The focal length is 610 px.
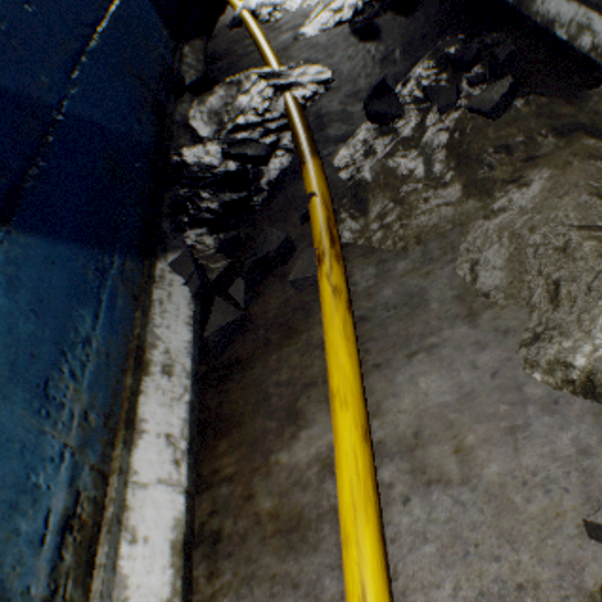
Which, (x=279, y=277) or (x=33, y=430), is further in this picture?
(x=279, y=277)

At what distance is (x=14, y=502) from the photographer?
3.69 ft

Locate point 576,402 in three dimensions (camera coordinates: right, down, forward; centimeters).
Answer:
(55, 20, 113)

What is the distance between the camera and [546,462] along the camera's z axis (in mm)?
1076

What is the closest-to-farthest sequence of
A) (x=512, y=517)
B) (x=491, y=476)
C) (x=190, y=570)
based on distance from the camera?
(x=512, y=517) < (x=491, y=476) < (x=190, y=570)

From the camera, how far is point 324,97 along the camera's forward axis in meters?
2.80

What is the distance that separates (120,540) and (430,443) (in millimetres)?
650

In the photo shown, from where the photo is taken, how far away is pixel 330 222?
1930 mm

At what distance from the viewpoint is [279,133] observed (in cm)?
269

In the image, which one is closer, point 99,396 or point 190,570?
point 190,570

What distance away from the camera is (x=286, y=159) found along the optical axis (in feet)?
8.21

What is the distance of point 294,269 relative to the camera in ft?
5.97

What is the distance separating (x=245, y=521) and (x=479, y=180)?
1137 millimetres

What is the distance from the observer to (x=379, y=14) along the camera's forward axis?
326cm

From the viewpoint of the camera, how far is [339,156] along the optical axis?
2315 mm

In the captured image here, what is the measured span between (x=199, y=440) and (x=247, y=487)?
238 mm

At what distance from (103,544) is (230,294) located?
0.85 m

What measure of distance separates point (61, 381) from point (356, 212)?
968mm

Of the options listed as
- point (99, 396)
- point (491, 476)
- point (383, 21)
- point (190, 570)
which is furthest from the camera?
point (383, 21)

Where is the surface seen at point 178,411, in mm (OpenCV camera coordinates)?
(-295, 283, 1614)

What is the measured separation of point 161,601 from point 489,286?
0.98m

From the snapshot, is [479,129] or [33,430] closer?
[33,430]

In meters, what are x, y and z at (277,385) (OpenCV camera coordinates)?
(-0.05, 0.22, 1.59)
